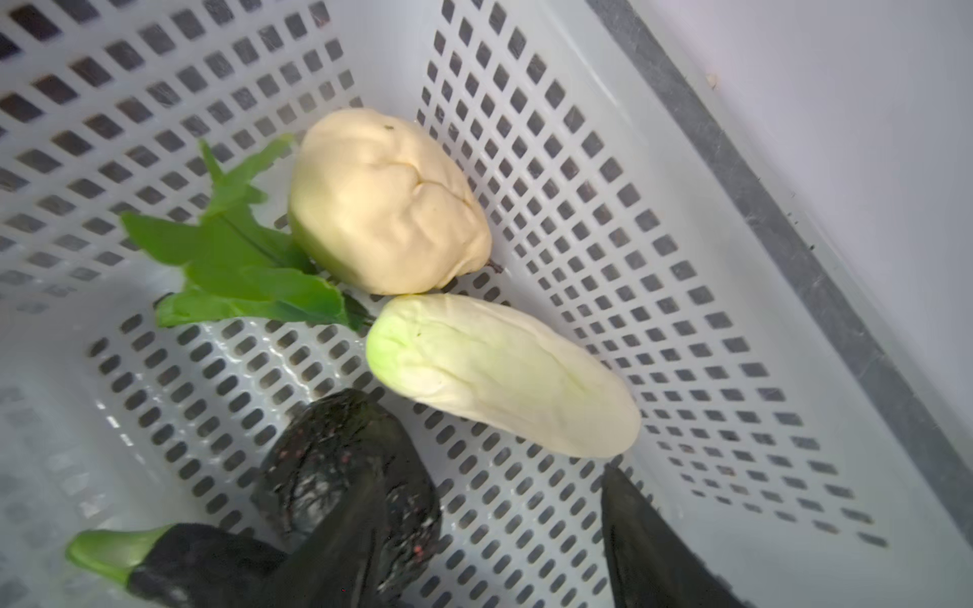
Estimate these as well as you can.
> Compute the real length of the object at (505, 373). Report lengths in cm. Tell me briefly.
Around 13.0cm, longest side.
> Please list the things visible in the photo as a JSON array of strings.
["perforated light-coloured plastic basket", "rounded cream-coloured lumpy object", "elongated pale green and white object", "green leaves", "dark lumpy object with reddish specks", "dark elongated object with a green end", "black gripper fingers"]
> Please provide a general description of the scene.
The camera looks down into a light-coloured plastic basket with perforated sides and base. Inside are several objects resembling produce, some pale and some dark, along with a cluster of green leaves. Two black gripper fingers extend into view from the bottom edge.
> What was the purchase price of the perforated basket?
The photo cannot show that.
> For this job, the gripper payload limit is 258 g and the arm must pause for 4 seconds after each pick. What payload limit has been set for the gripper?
The gripper payload limit is 258 g.
